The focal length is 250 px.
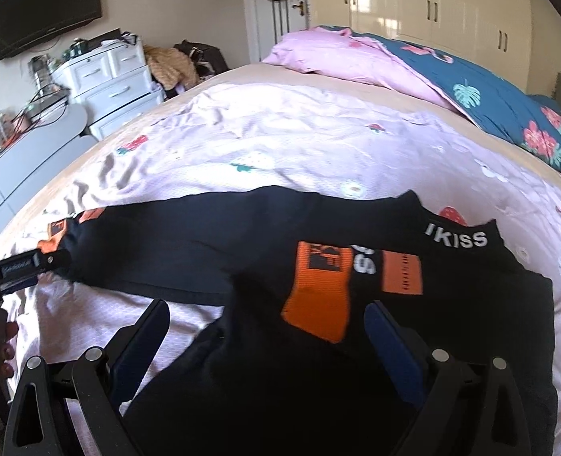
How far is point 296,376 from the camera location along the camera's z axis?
15.4cm

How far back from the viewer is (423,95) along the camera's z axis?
0.750 meters

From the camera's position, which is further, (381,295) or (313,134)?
(313,134)

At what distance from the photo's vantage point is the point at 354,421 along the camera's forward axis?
0.126 metres

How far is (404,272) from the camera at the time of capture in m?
0.215

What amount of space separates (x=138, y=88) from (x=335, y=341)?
164.2 cm

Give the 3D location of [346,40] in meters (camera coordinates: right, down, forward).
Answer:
(0.320, -0.869, 0.861)

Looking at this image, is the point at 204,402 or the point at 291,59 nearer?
the point at 204,402

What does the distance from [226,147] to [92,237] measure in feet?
0.837

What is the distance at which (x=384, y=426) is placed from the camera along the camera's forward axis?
0.393 feet

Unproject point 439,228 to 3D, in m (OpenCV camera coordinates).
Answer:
(0.192, -0.001, 0.251)

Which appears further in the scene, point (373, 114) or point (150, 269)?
point (373, 114)

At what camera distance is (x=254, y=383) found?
0.147m

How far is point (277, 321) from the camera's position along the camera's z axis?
0.602 feet

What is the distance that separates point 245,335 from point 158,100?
162.6 cm

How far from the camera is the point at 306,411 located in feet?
0.438

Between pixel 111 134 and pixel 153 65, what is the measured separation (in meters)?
1.041

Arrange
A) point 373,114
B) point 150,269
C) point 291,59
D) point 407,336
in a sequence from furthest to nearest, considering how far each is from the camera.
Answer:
1. point 291,59
2. point 373,114
3. point 150,269
4. point 407,336

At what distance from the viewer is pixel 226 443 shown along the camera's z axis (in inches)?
4.42

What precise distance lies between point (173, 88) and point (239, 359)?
1661 mm

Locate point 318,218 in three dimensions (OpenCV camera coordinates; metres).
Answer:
(0.040, -0.011, 0.262)

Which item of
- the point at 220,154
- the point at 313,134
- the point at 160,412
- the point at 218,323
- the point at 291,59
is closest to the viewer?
the point at 160,412

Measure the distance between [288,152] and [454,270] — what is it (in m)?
0.291
